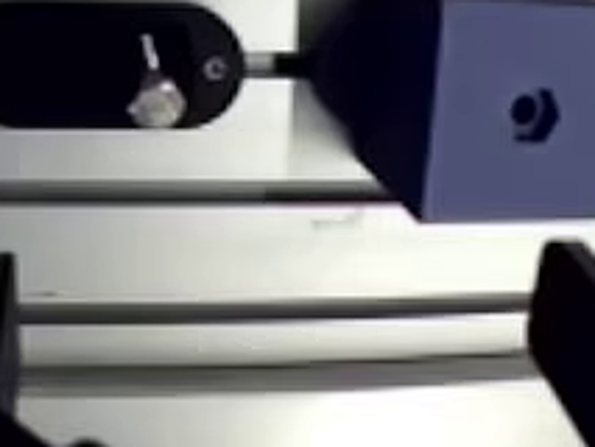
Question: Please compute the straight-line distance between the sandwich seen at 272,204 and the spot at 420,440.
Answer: No sandwich in view, so I can't say.

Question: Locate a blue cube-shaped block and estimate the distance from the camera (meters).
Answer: 453,149, 0.35 metres

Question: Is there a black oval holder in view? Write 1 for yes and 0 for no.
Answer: 1

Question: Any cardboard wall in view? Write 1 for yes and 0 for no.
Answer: 0

